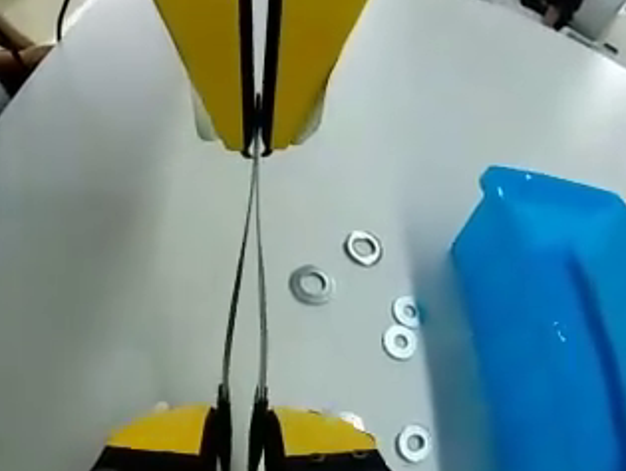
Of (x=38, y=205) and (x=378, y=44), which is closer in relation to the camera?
(x=38, y=205)

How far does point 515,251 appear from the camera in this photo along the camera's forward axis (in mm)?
158

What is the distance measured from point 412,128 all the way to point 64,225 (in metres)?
0.228

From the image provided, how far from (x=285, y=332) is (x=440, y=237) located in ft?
0.342

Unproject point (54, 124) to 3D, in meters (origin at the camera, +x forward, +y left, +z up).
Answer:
(0.208, 0.151, 0.066)

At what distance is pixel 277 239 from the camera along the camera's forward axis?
19.5 cm

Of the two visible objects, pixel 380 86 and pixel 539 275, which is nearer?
pixel 539 275

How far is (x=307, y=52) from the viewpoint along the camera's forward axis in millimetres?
80

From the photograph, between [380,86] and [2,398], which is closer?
[2,398]

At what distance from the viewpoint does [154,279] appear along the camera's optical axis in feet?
0.547

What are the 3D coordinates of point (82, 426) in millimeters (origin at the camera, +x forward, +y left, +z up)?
(122, 79, -69)

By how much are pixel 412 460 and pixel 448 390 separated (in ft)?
0.117

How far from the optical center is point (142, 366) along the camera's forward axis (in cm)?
14.2

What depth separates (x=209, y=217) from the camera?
194 millimetres

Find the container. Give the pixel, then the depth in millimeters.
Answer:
[581,348], 196 millimeters

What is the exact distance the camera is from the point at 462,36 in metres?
0.446

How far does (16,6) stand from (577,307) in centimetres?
278.4

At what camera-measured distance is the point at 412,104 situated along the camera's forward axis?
305 mm
